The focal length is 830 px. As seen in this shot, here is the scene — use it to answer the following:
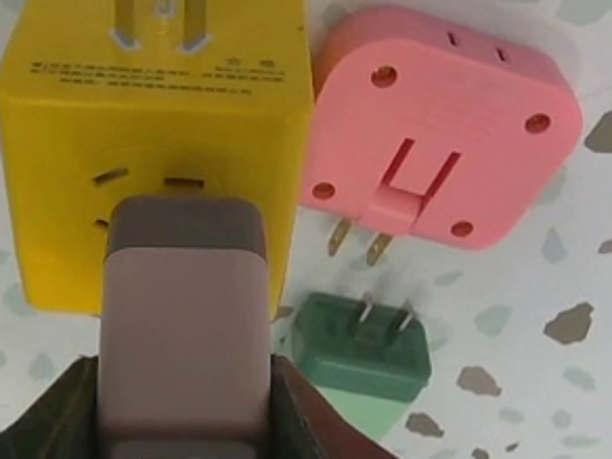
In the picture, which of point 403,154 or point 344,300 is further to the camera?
point 344,300

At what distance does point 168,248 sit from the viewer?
131 millimetres

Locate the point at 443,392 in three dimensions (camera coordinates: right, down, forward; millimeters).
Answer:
(48, 59, 303)

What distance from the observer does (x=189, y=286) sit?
128mm

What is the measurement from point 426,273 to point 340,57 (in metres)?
0.091

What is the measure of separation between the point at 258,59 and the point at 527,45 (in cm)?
8.0

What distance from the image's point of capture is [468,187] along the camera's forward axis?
0.715 feet

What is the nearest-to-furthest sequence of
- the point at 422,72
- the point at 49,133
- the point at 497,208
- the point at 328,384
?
the point at 49,133 < the point at 422,72 < the point at 497,208 < the point at 328,384

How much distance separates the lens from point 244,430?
118mm

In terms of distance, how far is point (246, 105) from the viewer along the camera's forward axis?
149 mm

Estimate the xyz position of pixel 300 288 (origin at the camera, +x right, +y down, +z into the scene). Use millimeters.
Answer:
(-2, 19, 263)

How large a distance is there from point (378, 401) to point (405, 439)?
2.70 inches

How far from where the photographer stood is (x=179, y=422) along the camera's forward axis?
0.381 ft

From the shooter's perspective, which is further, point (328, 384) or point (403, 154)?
point (328, 384)

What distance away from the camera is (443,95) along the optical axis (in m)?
0.199

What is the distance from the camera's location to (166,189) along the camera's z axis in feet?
0.517

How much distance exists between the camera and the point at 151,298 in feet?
0.413

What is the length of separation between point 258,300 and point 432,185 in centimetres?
10.1

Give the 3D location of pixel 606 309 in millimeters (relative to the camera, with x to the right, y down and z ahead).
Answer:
(94, 26, 275)

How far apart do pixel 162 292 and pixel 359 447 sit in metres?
0.043

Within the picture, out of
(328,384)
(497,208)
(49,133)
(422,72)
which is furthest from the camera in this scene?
(328,384)

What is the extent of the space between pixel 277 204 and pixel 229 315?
41mm
